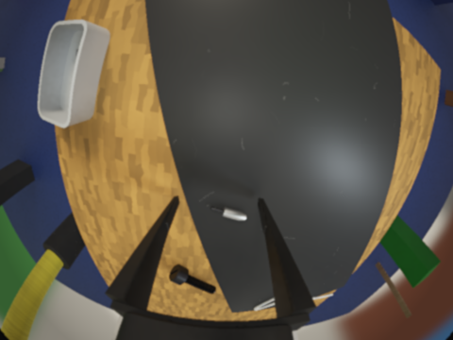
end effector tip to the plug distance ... 2.0 centimetres.
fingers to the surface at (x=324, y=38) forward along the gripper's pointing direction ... 1.4 centimetres.
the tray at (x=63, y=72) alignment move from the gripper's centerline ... 17.4 centimetres left, then 14.6 centimetres up.
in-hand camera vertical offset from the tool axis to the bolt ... 12.6 centimetres down.
